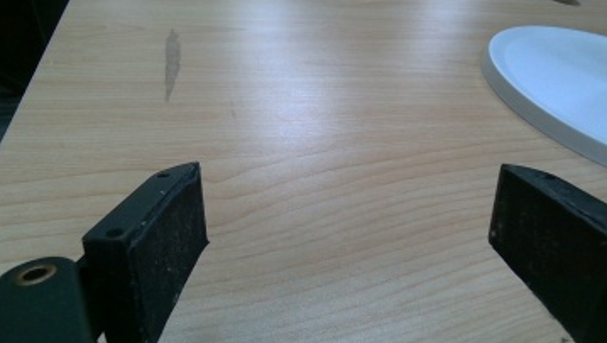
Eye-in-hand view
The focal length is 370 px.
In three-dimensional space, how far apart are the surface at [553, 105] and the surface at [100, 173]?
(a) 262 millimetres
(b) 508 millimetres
(a) 262 millimetres
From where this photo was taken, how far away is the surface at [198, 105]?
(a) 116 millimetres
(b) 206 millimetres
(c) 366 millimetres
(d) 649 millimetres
(b) 206 millimetres
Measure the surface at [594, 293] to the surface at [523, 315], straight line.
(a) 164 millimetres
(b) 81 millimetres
(b) 81 millimetres
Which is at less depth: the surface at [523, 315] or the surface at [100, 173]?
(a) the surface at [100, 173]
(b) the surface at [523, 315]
(b) the surface at [523, 315]
